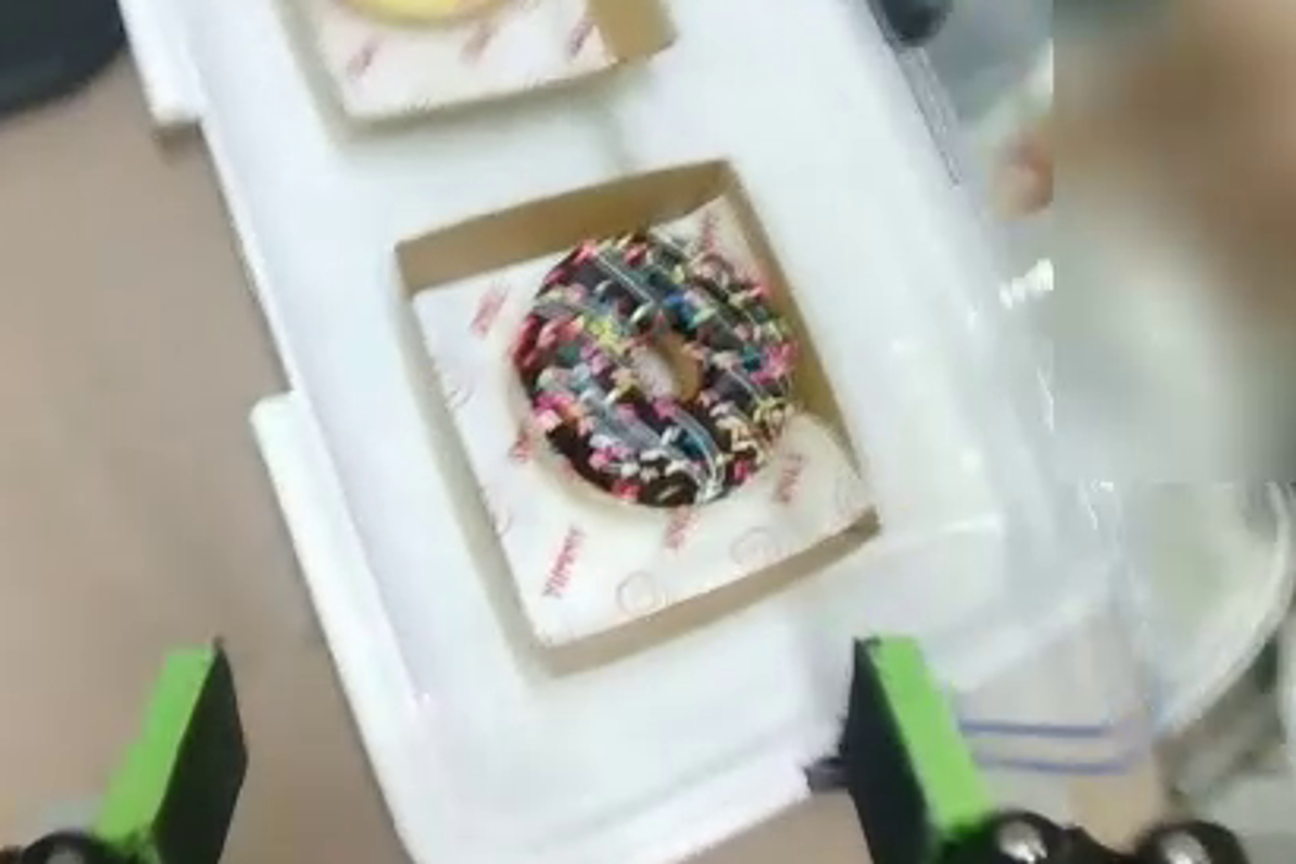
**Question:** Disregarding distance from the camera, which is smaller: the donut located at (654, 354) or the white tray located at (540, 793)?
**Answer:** The donut.

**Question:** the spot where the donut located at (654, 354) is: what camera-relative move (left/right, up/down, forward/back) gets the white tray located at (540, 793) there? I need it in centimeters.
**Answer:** 3.7cm to the right, then 14.0cm up, then 2.2cm forward.

